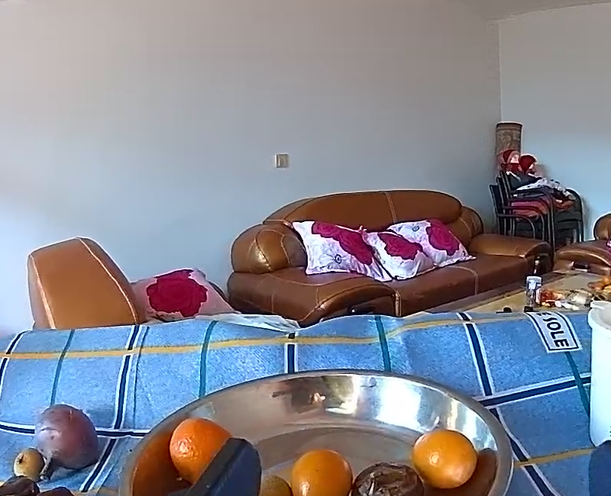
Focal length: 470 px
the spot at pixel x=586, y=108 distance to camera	3.63 m
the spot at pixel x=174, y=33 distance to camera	2.56 m
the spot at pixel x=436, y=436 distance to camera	0.26 m
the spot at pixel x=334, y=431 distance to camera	0.34 m
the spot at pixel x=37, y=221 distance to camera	2.20 m
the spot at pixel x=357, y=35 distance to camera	3.31 m
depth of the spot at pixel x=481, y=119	4.15 m
